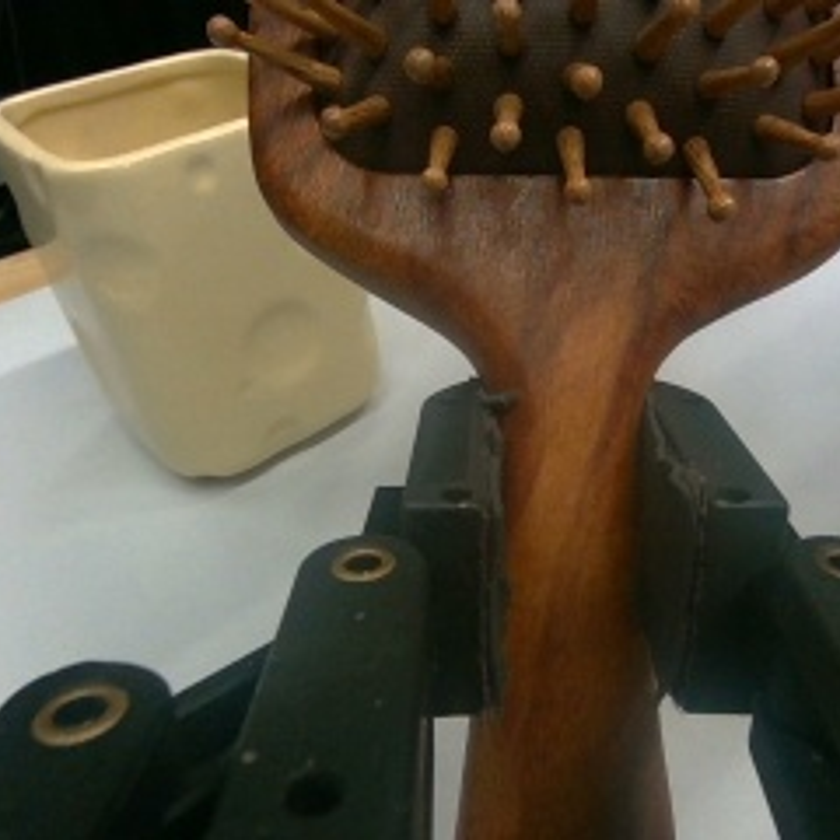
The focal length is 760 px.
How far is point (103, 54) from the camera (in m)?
1.533
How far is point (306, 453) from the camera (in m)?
0.265
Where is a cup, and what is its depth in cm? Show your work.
Pixel: (225, 334)
Opposite edges: (98, 74), (284, 446)
Apparent size = sqrt((284 - 98)^2 + (446 - 74)^2) = 416 px
Actual size: about 13.0 cm
Depth = focal length * actual size / apparent size = 760 * 13.0 / 416 = 23.8 cm
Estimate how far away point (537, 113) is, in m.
0.082
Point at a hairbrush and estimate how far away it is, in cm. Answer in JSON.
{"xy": [568, 166], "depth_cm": 8.0}
